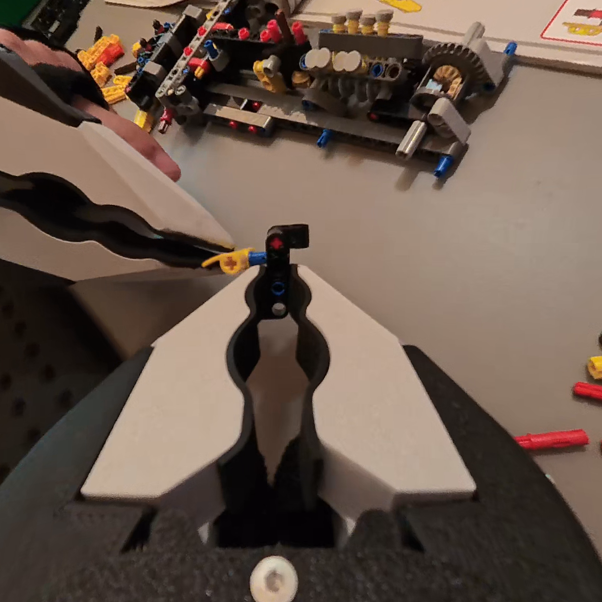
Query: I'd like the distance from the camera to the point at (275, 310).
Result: 14.4 cm
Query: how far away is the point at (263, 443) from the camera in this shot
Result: 16.8 cm
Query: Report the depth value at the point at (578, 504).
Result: 12.7 cm
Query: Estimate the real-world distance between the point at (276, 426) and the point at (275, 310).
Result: 5.7 cm
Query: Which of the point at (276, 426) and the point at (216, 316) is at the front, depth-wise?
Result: the point at (216, 316)
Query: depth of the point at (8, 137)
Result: 13.3 cm
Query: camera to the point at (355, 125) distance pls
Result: 20.4 cm
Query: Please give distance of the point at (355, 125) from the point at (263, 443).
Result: 16.0 cm
